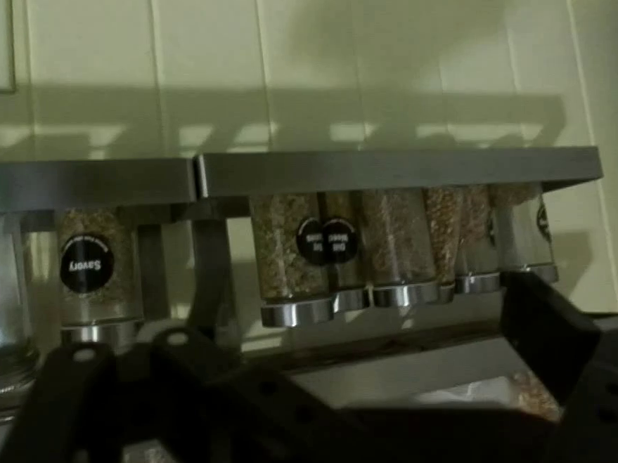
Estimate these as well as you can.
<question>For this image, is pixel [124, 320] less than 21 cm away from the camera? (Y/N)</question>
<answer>N.</answer>
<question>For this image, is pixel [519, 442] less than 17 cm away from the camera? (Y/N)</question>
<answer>Y.</answer>
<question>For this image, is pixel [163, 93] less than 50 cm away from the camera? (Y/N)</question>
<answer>Y.</answer>
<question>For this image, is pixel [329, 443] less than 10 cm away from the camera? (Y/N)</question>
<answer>Y.</answer>
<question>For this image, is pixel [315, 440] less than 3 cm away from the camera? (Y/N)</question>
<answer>N.</answer>
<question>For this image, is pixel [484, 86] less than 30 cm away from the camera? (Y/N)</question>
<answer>N.</answer>
